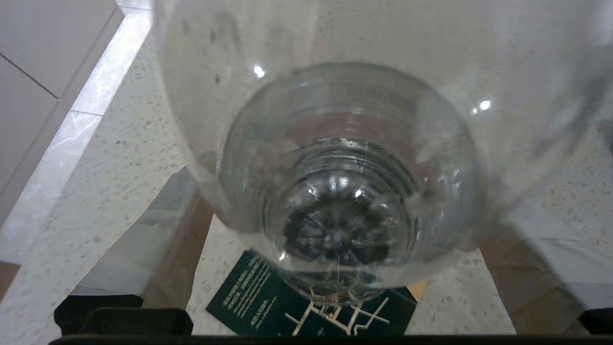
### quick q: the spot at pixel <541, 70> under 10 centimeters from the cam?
No.

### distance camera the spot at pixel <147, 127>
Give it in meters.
0.215 meters.

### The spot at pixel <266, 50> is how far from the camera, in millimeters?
194 millimeters.

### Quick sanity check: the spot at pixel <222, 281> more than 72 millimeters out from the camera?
Yes.

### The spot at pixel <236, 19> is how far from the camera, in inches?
7.9 inches.

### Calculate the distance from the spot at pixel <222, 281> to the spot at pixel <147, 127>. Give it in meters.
0.119 meters.

